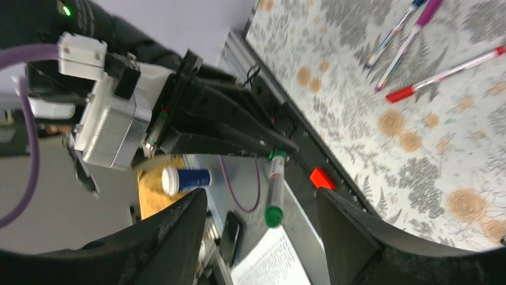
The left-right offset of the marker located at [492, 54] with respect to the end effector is 26 cm to the right.
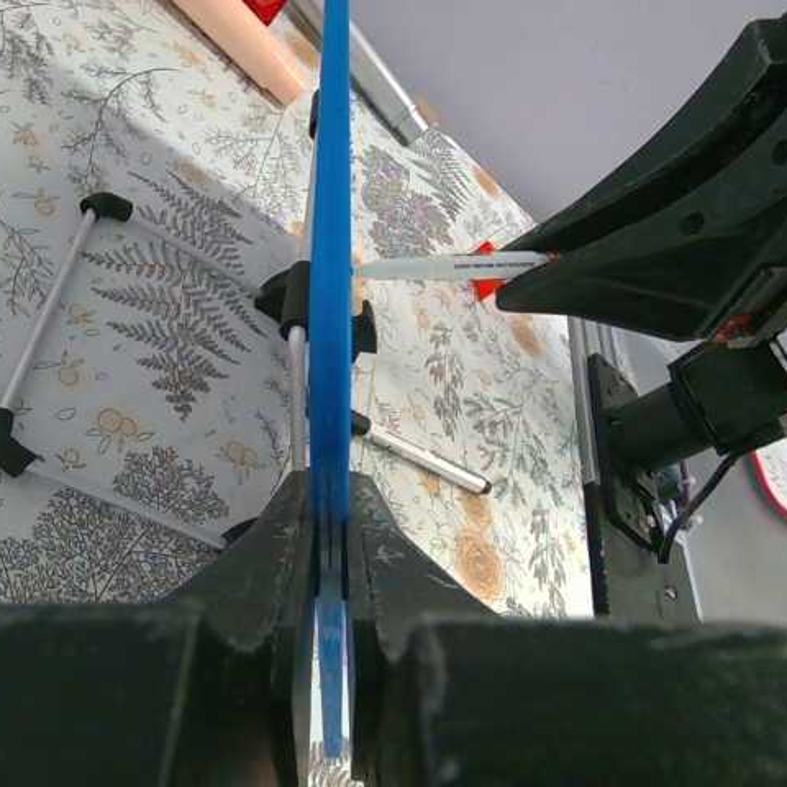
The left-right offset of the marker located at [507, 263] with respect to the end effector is 7 cm to the right.
